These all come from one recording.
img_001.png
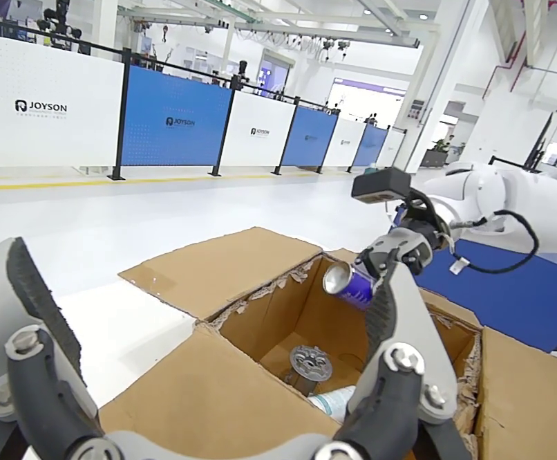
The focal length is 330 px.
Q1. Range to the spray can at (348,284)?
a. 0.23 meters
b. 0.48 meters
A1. b.

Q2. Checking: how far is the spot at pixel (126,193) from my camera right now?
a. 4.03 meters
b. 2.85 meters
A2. b.

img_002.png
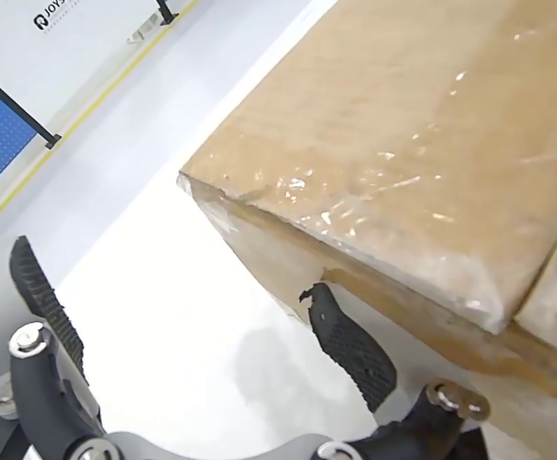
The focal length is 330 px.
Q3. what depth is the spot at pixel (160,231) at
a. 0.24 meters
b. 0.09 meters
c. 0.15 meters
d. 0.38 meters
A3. d.

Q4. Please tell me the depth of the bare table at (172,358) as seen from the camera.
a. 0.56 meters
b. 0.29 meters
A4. b.

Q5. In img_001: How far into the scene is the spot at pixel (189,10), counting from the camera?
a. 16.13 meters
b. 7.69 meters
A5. b.

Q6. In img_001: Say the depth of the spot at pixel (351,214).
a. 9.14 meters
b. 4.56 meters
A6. b.

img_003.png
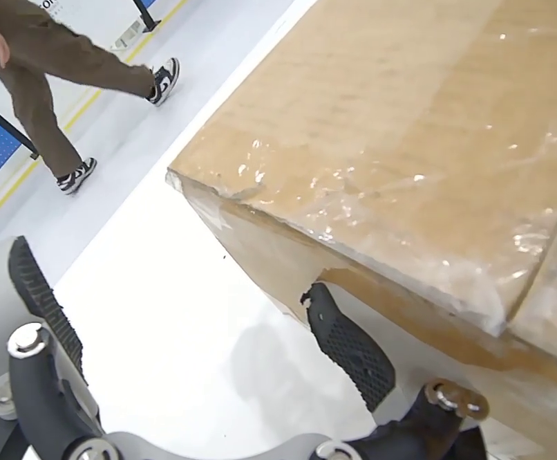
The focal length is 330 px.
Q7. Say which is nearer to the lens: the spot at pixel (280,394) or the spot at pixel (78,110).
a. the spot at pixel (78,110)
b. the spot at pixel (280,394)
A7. b.

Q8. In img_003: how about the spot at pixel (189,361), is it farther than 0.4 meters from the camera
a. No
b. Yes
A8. a.

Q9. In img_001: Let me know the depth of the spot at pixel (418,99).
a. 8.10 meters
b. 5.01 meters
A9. a.

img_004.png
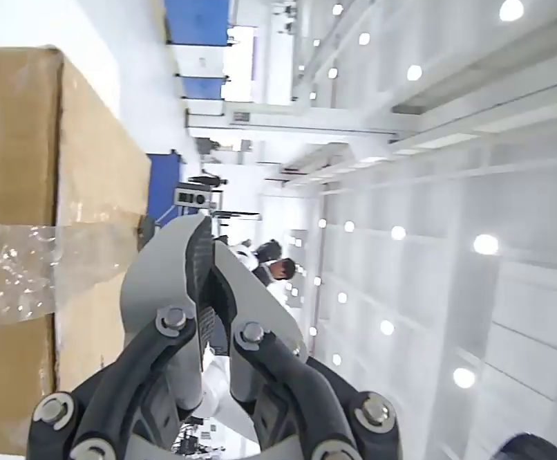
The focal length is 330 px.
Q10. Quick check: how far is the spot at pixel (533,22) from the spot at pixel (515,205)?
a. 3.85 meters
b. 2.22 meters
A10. b.

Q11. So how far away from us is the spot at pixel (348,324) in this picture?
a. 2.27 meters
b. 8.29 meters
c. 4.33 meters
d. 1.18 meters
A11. b.

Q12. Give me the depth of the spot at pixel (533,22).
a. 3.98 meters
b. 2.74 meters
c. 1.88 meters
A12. a.

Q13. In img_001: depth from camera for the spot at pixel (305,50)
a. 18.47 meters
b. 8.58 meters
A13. b.

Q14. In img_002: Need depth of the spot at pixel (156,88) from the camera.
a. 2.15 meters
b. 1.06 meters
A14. a.

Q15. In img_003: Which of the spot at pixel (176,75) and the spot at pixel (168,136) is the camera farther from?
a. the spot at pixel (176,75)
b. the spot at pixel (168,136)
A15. a.

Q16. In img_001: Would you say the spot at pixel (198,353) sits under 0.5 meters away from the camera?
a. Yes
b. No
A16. a.

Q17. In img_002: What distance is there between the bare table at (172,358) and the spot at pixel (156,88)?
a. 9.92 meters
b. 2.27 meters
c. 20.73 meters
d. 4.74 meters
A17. b.

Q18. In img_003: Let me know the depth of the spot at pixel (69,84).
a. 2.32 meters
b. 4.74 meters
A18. a.

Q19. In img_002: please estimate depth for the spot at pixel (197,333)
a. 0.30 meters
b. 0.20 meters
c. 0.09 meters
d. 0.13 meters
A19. a.

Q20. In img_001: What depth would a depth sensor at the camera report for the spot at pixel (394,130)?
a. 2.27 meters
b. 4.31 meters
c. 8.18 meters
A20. c.

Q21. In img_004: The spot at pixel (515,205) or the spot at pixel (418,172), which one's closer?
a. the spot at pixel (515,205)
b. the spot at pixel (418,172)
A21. a.

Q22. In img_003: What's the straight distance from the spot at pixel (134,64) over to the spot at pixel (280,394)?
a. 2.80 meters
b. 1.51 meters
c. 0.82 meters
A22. a.

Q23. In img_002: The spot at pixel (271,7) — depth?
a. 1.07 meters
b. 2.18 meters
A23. b.

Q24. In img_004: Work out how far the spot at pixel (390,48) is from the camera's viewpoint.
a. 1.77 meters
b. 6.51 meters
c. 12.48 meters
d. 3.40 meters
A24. b.

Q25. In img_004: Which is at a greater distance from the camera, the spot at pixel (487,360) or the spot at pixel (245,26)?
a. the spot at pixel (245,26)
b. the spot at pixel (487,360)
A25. a.

